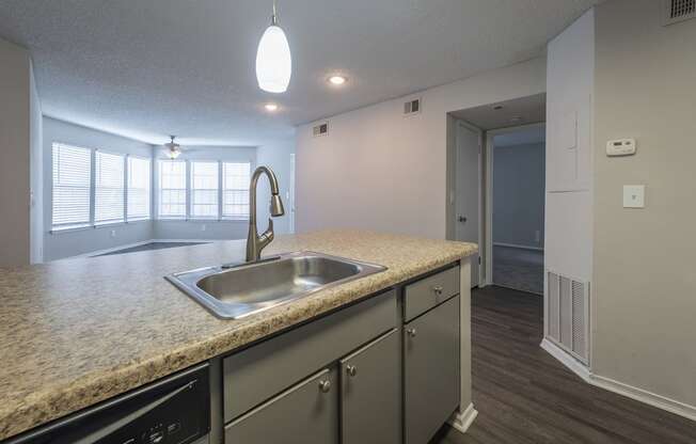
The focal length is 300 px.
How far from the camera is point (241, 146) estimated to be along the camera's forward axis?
816 cm

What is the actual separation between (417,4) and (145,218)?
8233 mm

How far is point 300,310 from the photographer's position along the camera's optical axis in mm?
770

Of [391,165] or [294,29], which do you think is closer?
[294,29]

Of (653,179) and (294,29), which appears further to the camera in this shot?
(294,29)

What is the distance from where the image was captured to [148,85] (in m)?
3.66

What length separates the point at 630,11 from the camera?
190 cm

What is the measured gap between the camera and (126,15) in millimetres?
2248

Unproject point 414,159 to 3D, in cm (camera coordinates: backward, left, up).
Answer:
(-376, -83, 77)

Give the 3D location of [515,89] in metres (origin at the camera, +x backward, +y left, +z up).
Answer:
(-2.95, -1.62, 1.29)

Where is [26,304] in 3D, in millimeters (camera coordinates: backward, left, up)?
(-785, 832, -214)

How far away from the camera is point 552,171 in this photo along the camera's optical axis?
2.42 metres

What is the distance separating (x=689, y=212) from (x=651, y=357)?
0.88 m

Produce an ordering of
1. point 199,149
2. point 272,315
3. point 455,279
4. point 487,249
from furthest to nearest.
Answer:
point 199,149 > point 487,249 > point 455,279 > point 272,315

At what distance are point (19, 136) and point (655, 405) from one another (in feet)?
17.3

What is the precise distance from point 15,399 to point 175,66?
353cm

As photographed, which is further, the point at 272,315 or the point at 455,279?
the point at 455,279

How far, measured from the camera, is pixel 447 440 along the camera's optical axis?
155 cm

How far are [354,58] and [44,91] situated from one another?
13.4 feet

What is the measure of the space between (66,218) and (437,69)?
6.78m

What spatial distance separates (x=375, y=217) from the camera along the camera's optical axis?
426 cm

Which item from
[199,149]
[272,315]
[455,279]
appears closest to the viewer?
[272,315]

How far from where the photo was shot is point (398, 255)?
1.41 m
